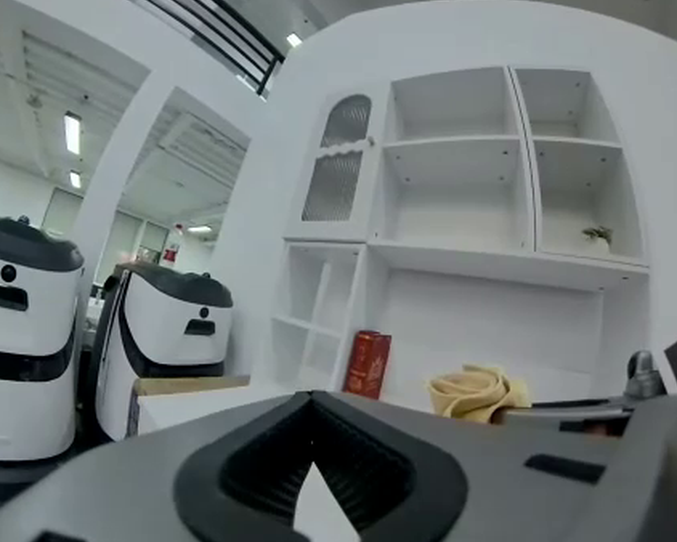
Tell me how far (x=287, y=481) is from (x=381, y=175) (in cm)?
73.8

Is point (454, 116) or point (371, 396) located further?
point (454, 116)

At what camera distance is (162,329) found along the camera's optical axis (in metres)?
0.828

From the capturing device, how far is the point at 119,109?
5.497 ft

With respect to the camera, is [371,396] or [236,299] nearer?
[371,396]

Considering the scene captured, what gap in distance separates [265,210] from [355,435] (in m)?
1.490

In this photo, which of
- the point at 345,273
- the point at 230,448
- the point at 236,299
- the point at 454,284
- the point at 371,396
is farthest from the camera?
the point at 236,299

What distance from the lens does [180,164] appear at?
269.2cm

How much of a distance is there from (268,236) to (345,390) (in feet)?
3.256

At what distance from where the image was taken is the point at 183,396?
1.613 feet

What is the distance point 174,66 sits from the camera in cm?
122.2

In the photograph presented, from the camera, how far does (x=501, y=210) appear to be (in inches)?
28.63

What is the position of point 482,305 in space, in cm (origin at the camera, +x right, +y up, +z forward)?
(44.4, -10.5, 70.5)

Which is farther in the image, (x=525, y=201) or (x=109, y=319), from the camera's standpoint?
(x=109, y=319)

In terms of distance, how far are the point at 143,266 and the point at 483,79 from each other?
61.01 inches

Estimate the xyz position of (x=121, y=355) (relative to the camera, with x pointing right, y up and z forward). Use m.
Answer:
(-0.901, -0.364, 0.752)

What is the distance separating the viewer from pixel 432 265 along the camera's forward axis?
0.714 meters

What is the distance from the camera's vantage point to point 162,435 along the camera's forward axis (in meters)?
0.058

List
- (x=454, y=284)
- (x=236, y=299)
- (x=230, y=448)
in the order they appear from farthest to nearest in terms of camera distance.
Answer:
(x=236, y=299) > (x=454, y=284) > (x=230, y=448)

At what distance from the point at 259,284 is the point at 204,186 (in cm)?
296.4

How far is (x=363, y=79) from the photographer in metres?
1.282

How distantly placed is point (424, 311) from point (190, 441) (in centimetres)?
79.9

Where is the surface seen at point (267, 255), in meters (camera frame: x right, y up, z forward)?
(-0.394, 0.085, 1.302)
